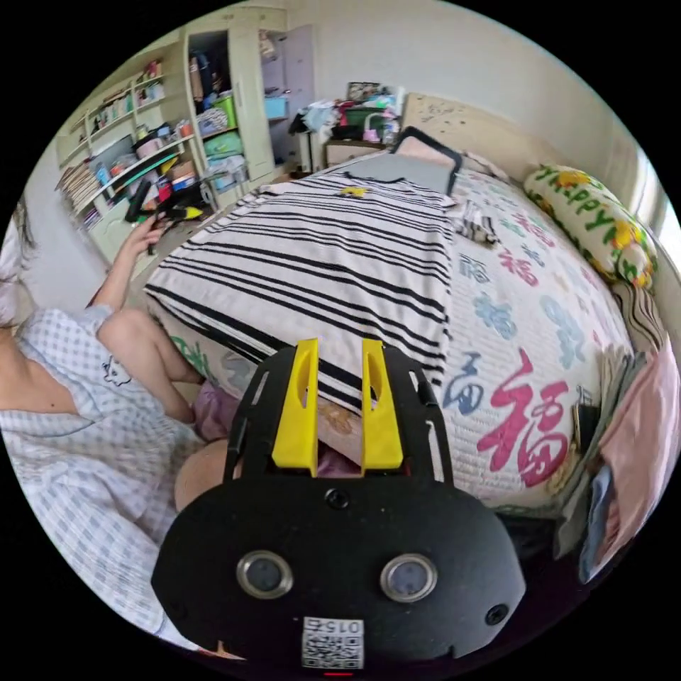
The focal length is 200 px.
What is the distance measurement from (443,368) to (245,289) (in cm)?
35.1

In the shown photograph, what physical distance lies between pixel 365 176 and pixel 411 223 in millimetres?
466

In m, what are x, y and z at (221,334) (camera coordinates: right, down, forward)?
(-0.194, -0.016, 0.300)

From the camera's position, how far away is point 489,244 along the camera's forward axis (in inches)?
16.72

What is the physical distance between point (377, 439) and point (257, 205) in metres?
0.730

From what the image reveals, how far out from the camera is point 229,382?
0.384 metres

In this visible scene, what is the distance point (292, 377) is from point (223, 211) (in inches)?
104.48

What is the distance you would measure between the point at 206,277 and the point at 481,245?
2.242 feet

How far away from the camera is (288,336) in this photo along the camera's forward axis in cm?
28.2

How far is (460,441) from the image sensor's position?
23.2 centimetres

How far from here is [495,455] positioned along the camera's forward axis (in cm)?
21.2

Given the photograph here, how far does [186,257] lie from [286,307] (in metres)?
0.366

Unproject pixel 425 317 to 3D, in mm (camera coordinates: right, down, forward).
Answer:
(138, -42, 298)

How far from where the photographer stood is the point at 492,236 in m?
0.405

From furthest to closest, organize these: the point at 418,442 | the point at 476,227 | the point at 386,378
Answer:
the point at 476,227 > the point at 386,378 > the point at 418,442

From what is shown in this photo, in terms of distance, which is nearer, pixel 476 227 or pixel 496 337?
pixel 496 337

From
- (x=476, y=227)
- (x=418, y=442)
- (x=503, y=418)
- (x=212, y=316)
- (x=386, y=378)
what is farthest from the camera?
(x=476, y=227)

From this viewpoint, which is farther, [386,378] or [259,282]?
[259,282]

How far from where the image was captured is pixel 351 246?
372 mm

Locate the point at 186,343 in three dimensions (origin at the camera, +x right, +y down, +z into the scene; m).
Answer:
(-0.367, 0.000, 0.402)

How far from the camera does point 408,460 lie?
0.058m

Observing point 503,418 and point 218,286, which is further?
point 218,286

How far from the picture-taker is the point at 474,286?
1.145ft
